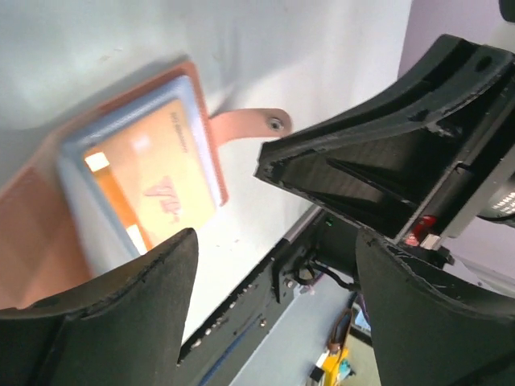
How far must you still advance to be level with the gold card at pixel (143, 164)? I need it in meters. 0.037 m
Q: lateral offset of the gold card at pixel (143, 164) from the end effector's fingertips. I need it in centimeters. left: 6.4 cm
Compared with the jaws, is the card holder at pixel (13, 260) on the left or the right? left
